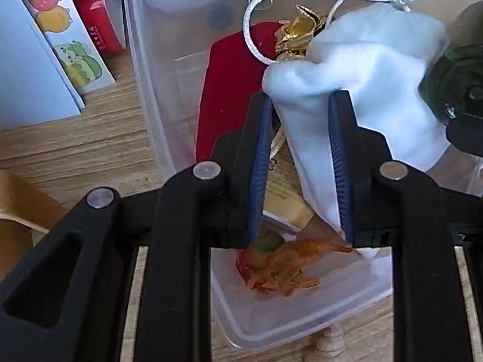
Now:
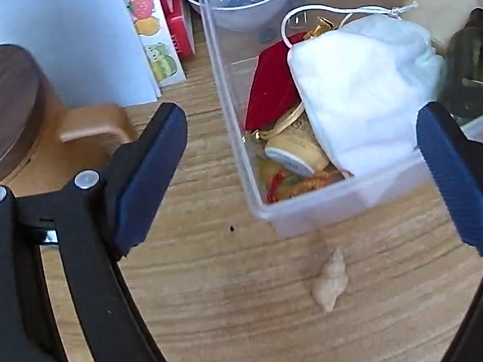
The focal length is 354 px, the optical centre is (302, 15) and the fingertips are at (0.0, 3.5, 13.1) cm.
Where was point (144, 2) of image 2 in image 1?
out of view
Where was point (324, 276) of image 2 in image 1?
[322, 355]
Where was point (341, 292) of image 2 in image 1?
out of view
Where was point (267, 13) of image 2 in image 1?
out of view
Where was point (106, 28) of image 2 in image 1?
out of view
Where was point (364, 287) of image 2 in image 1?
[368, 356]
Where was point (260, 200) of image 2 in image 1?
[237, 326]
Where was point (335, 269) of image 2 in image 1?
[334, 346]
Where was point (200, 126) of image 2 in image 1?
[139, 151]
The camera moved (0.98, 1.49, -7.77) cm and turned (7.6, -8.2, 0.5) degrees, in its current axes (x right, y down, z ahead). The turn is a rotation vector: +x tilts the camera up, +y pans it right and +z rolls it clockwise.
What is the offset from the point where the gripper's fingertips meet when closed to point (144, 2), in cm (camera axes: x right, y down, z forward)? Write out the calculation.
Same point in image 1: out of view, so can't triangulate
Estimated depth ≈ 22.2 cm
Right of the camera ≈ -10.7 cm
Down from the camera ≈ -0.9 cm
From the fingertips = (right, down, depth) - fingertips = (-10.7, -0.9, 22.2) - (0.0, 3.5, 13.1) = (-10.7, -4.4, 9.1) cm
Between the fingers? no
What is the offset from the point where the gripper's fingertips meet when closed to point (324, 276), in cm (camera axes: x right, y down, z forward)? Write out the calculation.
Same point in image 1: (322, 355)
Lens distortion: too large to triangulate
Estimated depth ≈ 16.0 cm
Right of the camera ≈ 1.3 cm
Down from the camera ≈ 14.8 cm
From the fingertips = (right, down, depth) - fingertips = (1.3, 14.8, 16.0) - (0.0, 3.5, 13.1) = (1.3, 11.3, 2.9) cm
Between the fingers? no
